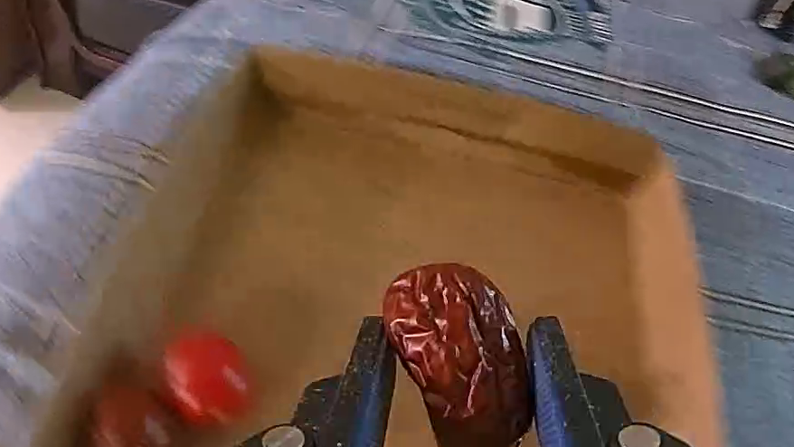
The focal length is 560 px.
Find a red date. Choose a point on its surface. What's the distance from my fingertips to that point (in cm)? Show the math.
Where the fingertips would meet: at (460, 333), depth ≈ 13.1 cm
Red date: at (451, 328), depth ≈ 10.8 cm
Ahead = object depth - fingertip depth = 10.8 - 13.1 = -2.3 cm
Right of the fingertips ≈ -0.2 cm
Down from the fingertips ≈ -0.7 cm
Total distance = √(ahead² + right² + down²) = √((-2.3)² + (-0.2)² + (-0.7)²) = 2.4 cm
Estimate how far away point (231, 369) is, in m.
0.15
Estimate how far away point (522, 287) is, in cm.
22.5
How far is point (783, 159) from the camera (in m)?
0.33
